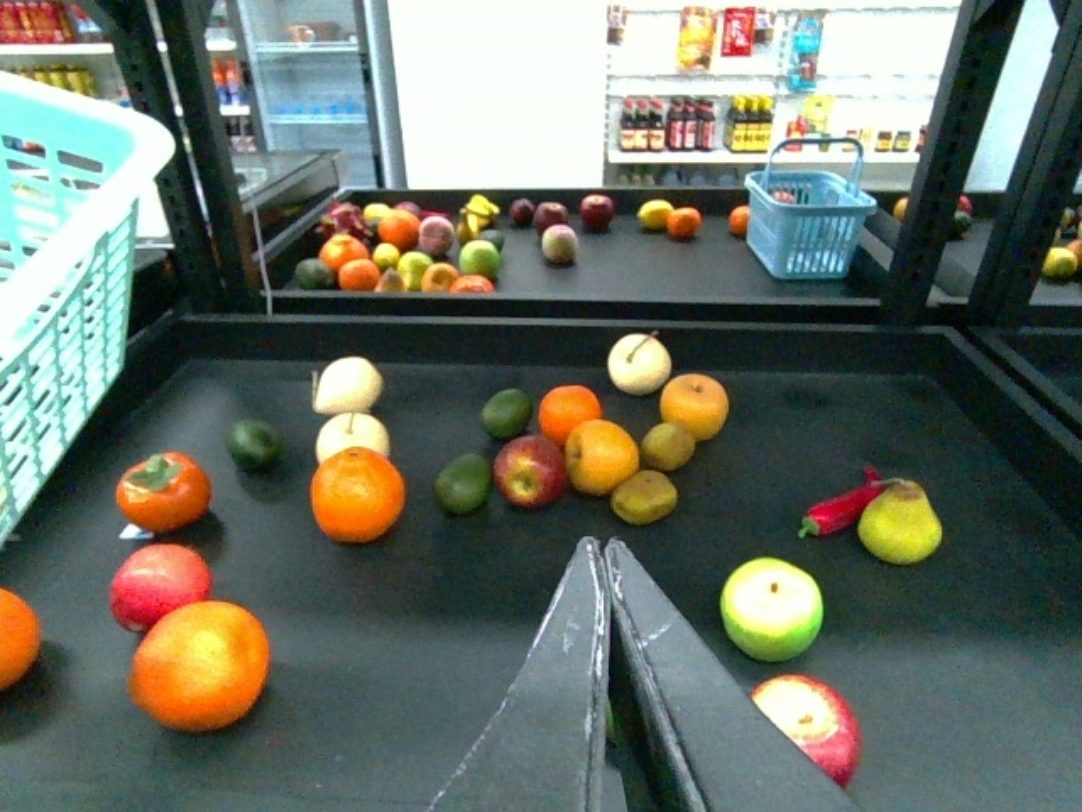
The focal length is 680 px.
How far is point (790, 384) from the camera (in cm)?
99.3
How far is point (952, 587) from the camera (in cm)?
65.1
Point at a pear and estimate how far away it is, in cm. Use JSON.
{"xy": [900, 523], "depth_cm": 65.8}
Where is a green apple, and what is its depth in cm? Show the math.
Location: (773, 606)
Opposite edges: (742, 652), (799, 567)
Apparent span = sqrt((799 - 742)^2 + (652 - 567)^2) = 102 px
Real span ≈ 8.8 cm
Distance = focal length * real span / apparent span = 680 * 8.8 / 102 = 58.7 cm
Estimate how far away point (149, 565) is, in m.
0.592
